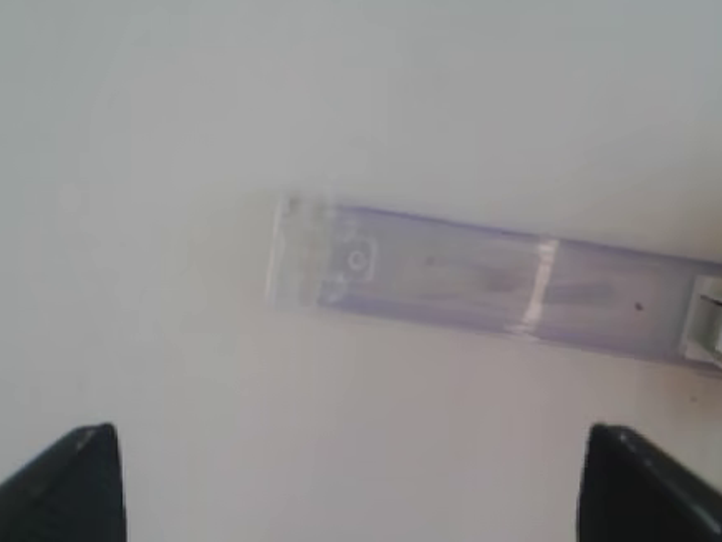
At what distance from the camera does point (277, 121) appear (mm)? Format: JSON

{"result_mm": 254}

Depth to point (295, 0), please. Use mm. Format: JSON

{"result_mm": 248}

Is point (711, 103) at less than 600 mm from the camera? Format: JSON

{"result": true}

